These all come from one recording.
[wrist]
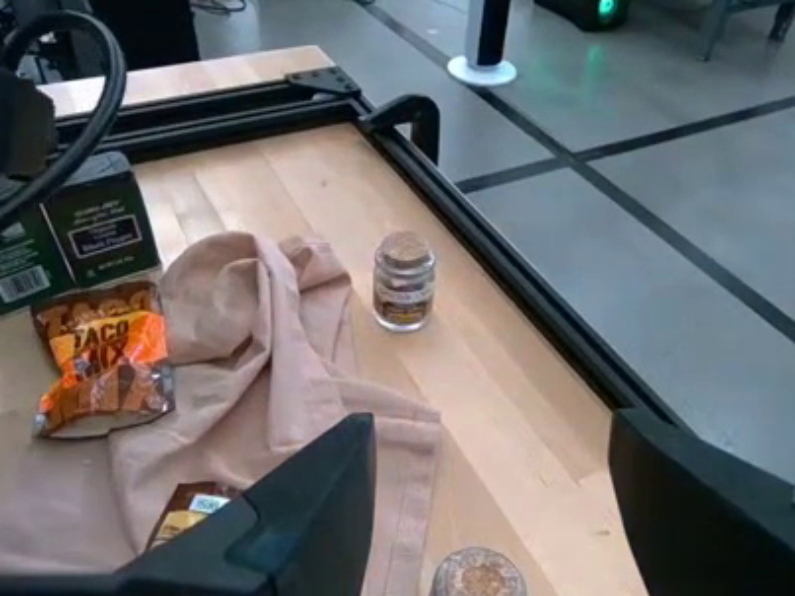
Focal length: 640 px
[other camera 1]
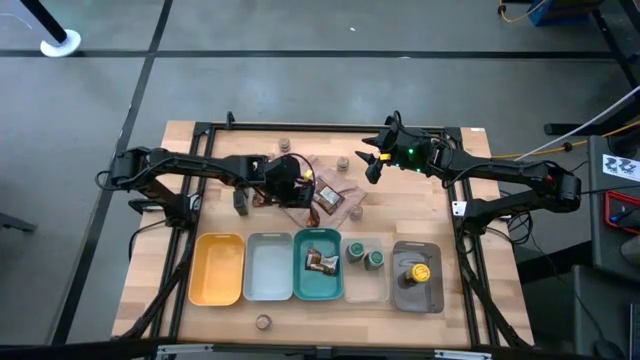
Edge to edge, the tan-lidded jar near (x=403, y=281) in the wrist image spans 4.0 centimeters.
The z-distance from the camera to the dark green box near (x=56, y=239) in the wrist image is 41.9 centimeters.
